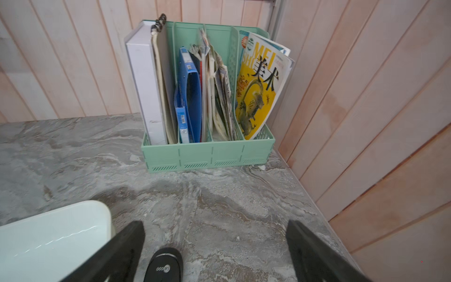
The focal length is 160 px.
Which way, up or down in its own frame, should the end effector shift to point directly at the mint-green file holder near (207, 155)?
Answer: Down
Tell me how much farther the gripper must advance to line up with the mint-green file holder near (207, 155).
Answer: 0.275 metres
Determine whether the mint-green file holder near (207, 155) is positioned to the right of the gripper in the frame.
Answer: No
